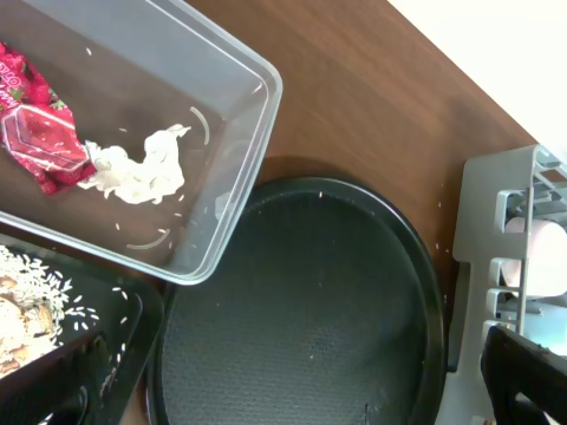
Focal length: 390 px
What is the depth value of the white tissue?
32.0 cm
